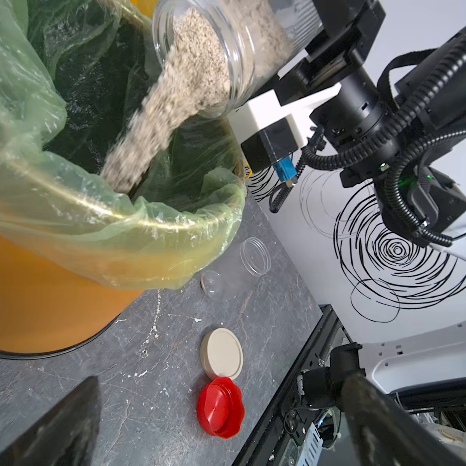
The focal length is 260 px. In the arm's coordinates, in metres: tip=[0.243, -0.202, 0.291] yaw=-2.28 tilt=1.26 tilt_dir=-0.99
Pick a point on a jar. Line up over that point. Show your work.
Jar: at (215, 53)
Going straight down, the gripper lands at: (43, 435)
Error right in the picture: about -0.033 m (measured in the arm's xy plane; from this camera angle, the point appears right of the landing spot)
Error up in the picture: about 0.164 m
Picture right, in the arm's axes = (cos(yaw), sin(yaw)) = (cos(-2.28), sin(-2.28)) = (-0.651, -0.759)
Picture up, in the arm's axes = (-sin(yaw), cos(yaw)) = (0.759, -0.651)
Move = error right * picture right + error up * picture up = -0.033 * (-0.651, -0.759) + 0.164 * (0.759, -0.651) = (0.146, -0.082) m
Goal = tip + move = (0.243, -0.202) + (0.146, -0.082) = (0.389, -0.284) m
Distance to move = sqrt(0.146^2 + (-0.082)^2) = 0.167 m
Already lined up (within 0.02 m)? 0.167 >= 0.02, so no
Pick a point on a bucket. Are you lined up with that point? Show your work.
Bucket: at (13, 291)
Going straight down, the gripper lands at: (43, 435)
Error right in the picture: about -0.075 m
Error up in the picture: about 0.067 m
Picture right, in the arm's axes = (cos(yaw), sin(yaw)) = (cos(-2.28), sin(-2.28)) = (-0.651, -0.759)
Picture up, in the arm's axes = (-sin(yaw), cos(yaw)) = (0.759, -0.651)
Move = error right * picture right + error up * picture up = -0.075 * (-0.651, -0.759) + 0.067 * (0.759, -0.651) = (0.100, 0.013) m
Goal = tip + move = (0.243, -0.202) + (0.100, 0.013) = (0.343, -0.189) m
Distance to move = sqrt(0.100^2 + 0.013^2) = 0.101 m
Lined up (within 0.02 m)? 0.101 >= 0.02, so no
